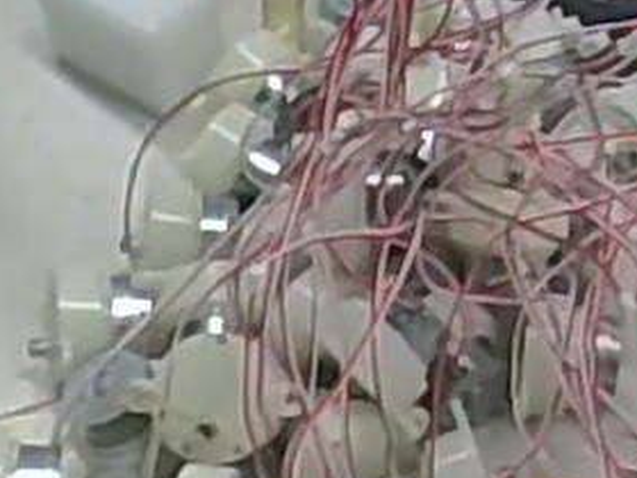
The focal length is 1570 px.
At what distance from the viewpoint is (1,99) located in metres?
0.527

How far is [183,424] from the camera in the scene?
0.393 m

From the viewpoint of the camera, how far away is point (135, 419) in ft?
1.322

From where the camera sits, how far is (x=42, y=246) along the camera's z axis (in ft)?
1.568

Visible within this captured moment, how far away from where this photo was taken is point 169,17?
1.577 ft

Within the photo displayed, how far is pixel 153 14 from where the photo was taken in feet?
1.575

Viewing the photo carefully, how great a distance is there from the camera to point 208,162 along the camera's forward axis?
1.502ft
